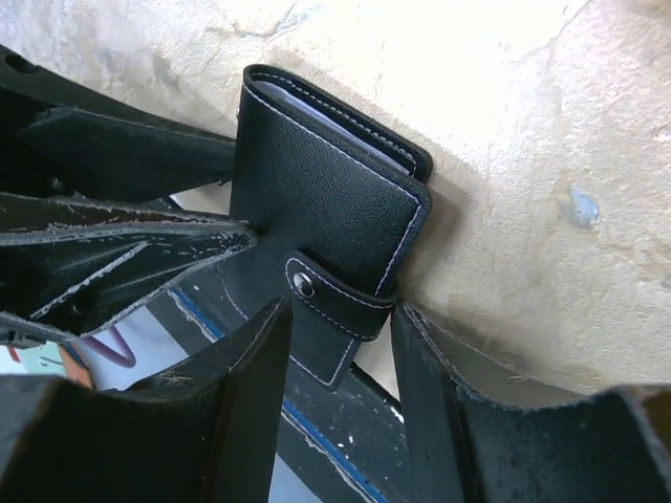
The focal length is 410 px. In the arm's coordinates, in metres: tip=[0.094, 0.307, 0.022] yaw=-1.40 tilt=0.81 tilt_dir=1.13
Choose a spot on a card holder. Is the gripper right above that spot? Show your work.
Card holder: pixel (329, 189)
Spot straight below the gripper: (339, 307)
Gap right in the image: about 0.001 m
Gap up in the image: about 0.046 m
Image right, in the arm's axes = (cos(yaw), sin(yaw)) = (cos(-1.40), sin(-1.40)) = (0.170, -0.985)
Image up, in the arm's axes = (-sin(yaw), cos(yaw)) = (0.985, 0.170)
Move = gap right * image right + gap up * image up = 0.001 * (0.170, -0.985) + 0.046 * (0.985, 0.170) = (0.045, 0.007) m
Target = tip + move = (0.094, 0.307) + (0.045, 0.007) = (0.139, 0.314) m
Distance to move = sqrt(0.045^2 + 0.007^2) = 0.046 m
Lined up (within 0.02 m)? 0.046 >= 0.02, so no
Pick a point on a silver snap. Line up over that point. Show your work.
Silver snap: pixel (304, 285)
Spot straight below the gripper: (339, 307)
Gap right in the image: about -0.010 m
Gap up in the image: about 0.009 m
Image right, in the arm's axes = (cos(yaw), sin(yaw)) = (cos(-1.40), sin(-1.40)) = (0.170, -0.985)
Image up, in the arm's axes = (-sin(yaw), cos(yaw)) = (0.985, 0.170)
Move = gap right * image right + gap up * image up = -0.010 * (0.170, -0.985) + 0.009 * (0.985, 0.170) = (0.007, 0.011) m
Target = tip + move = (0.094, 0.307) + (0.007, 0.011) = (0.101, 0.318) m
Distance to move = sqrt(0.007^2 + 0.011^2) = 0.013 m
Already lined up (within 0.02 m)? 0.013 < 0.02, so yes
